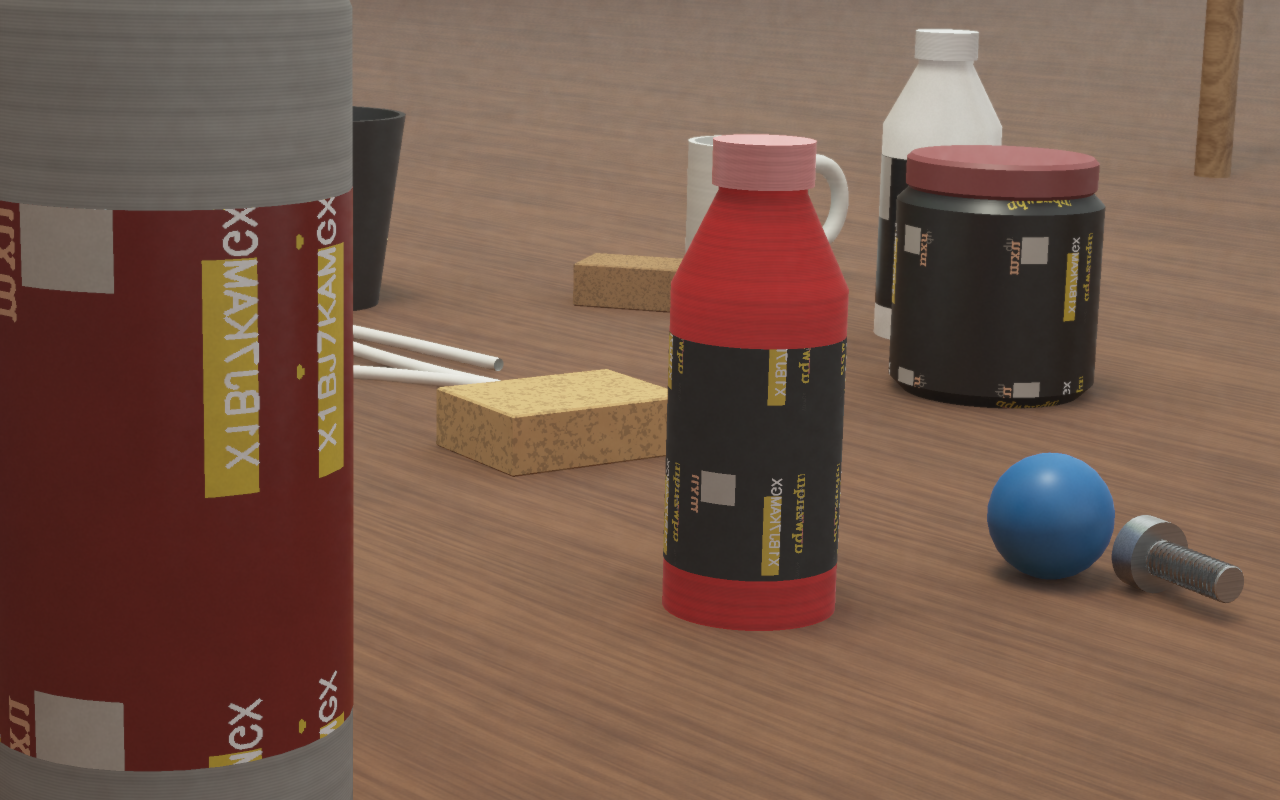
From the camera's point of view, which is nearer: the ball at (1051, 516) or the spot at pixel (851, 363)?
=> The ball at (1051, 516).
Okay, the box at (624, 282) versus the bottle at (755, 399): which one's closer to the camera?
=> The bottle.
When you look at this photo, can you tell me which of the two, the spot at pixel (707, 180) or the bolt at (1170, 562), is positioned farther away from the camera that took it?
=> The spot at pixel (707, 180).
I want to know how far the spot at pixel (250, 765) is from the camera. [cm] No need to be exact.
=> About 47 centimetres.
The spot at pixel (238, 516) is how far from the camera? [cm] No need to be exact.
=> About 46 centimetres.
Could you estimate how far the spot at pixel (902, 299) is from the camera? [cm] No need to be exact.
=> About 102 centimetres.
